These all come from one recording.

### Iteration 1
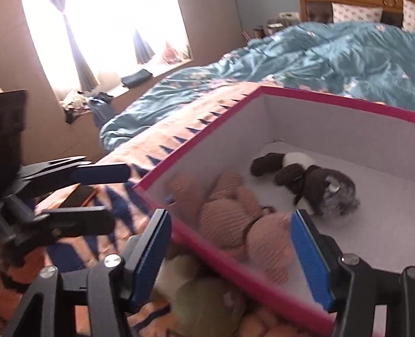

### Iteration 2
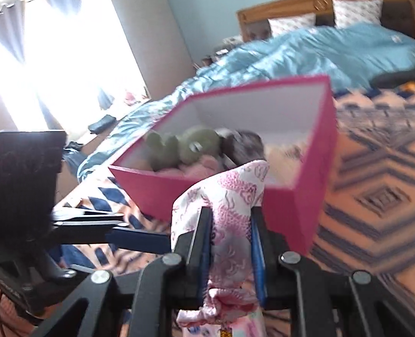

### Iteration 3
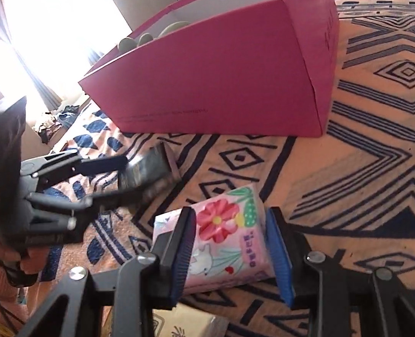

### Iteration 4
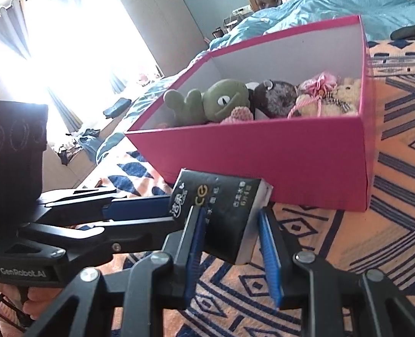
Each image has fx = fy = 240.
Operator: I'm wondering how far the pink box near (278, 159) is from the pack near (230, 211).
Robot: ~7.9 cm
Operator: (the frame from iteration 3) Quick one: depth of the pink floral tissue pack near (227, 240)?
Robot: About 12.0 cm from the camera.
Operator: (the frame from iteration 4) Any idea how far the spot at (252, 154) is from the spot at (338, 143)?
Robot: Somewhere around 7.4 cm.
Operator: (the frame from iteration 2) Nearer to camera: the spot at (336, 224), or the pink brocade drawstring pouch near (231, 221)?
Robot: I'd say the pink brocade drawstring pouch near (231, 221).
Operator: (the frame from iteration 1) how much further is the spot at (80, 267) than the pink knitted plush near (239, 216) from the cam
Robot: Roughly 6.1 cm.
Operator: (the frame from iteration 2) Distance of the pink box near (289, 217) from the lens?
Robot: Around 18.6 cm.
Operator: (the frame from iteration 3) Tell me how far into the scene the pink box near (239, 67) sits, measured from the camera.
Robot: Somewhere near 14.1 cm.
